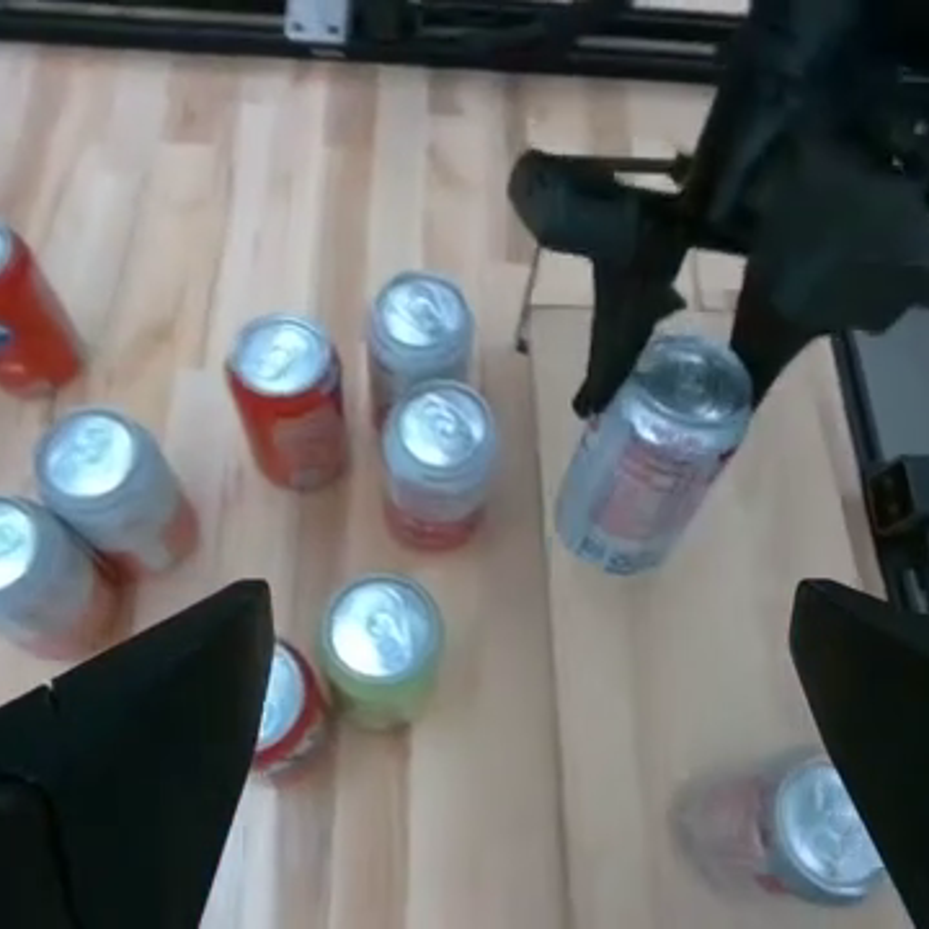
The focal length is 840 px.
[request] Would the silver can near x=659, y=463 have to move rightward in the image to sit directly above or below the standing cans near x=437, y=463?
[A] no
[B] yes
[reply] A
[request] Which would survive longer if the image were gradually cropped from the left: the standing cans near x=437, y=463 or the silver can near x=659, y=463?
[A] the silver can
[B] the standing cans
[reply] A
